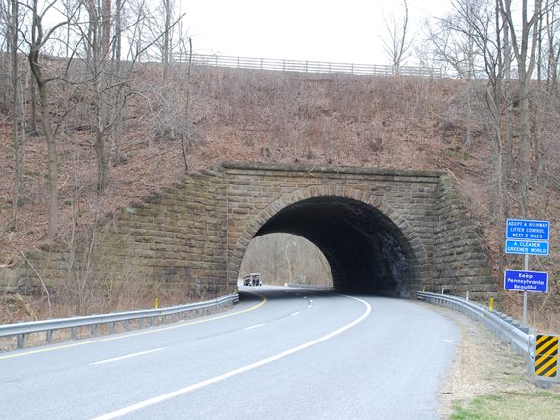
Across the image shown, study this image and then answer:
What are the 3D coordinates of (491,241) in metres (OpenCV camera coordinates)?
(8.46, 1.27, 26.01)

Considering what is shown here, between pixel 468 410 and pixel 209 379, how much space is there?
10.5 feet

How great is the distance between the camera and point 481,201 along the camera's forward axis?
28500 millimetres

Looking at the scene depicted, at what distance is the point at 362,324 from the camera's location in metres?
17.0

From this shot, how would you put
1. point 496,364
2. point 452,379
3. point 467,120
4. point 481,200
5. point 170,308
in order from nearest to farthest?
point 452,379
point 496,364
point 170,308
point 481,200
point 467,120

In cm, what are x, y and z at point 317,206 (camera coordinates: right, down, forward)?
(178, -16, 3107)

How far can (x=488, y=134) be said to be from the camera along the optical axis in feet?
112

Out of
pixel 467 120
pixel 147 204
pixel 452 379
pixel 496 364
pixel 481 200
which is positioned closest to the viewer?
pixel 452 379

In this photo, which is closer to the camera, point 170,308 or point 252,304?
point 170,308

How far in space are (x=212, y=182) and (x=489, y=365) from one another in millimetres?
18172

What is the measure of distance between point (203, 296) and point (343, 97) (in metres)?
18.1

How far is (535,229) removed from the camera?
14.2 metres

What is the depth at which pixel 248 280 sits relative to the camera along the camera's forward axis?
69608mm

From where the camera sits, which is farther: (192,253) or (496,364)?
(192,253)

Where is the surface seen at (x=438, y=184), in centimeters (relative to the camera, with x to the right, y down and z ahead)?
(708, -111, 2901)

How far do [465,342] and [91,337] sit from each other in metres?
7.95

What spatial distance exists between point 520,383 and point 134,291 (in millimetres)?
13635

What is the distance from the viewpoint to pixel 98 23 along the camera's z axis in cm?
2177

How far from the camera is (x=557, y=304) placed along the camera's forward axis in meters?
23.0

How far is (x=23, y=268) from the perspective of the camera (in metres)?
19.8

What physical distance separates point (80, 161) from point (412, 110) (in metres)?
18.5

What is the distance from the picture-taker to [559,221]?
89.4 ft
